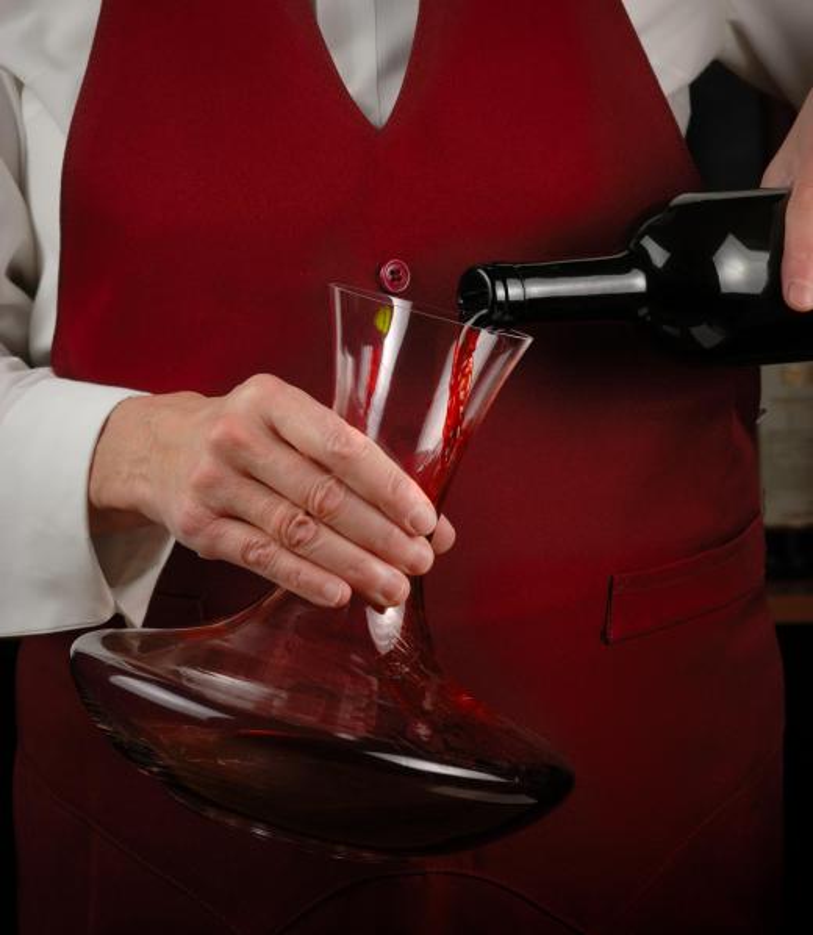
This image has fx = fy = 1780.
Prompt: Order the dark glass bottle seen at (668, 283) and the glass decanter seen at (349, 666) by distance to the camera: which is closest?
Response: glass decanter

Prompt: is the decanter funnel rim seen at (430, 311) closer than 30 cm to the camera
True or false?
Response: False.

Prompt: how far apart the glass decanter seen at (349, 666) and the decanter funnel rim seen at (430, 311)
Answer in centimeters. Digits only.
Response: 16.1

